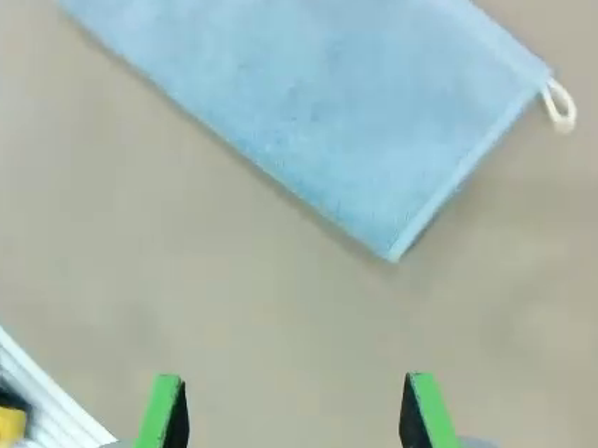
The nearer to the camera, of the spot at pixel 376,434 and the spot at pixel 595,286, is the spot at pixel 595,286.
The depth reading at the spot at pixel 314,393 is 359 millimeters.
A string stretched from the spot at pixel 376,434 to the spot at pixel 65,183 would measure 315 millimeters.
